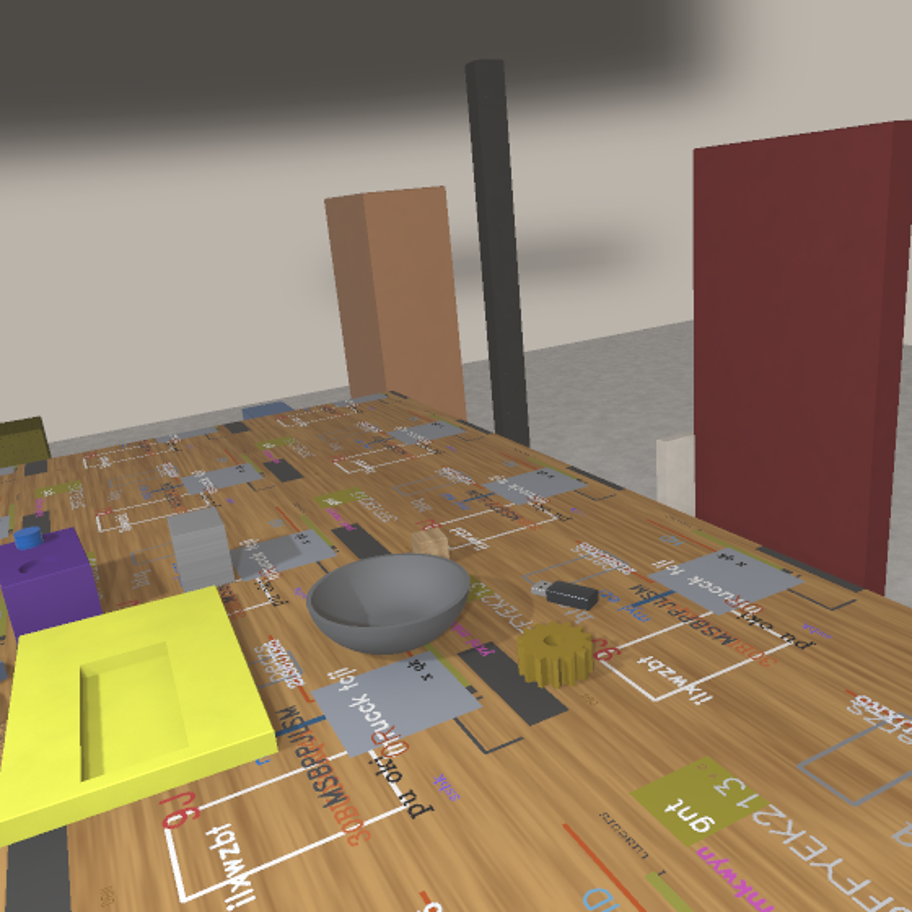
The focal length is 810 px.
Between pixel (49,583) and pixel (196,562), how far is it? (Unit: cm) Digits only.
9
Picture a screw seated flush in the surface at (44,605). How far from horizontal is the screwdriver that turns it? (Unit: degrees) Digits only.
0
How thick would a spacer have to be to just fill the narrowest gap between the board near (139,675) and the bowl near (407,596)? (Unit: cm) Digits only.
4
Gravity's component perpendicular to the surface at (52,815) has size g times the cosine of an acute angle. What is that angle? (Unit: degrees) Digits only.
89
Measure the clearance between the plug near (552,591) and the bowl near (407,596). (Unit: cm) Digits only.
5
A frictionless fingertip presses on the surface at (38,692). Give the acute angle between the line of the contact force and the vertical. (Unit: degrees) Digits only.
0
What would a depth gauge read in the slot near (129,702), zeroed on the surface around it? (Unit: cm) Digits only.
1
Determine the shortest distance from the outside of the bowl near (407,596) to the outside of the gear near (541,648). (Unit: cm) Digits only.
4
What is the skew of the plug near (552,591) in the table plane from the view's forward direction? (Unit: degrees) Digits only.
52
